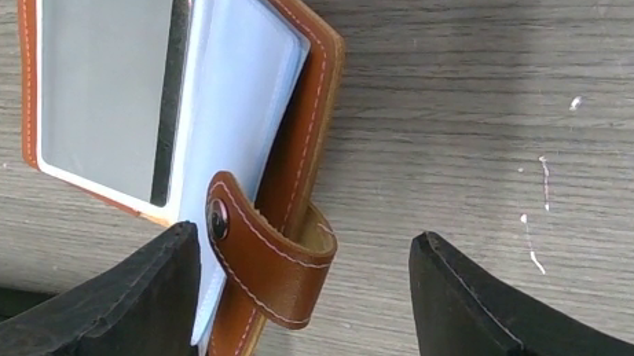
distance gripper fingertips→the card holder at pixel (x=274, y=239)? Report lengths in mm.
17 mm from the fingertips.
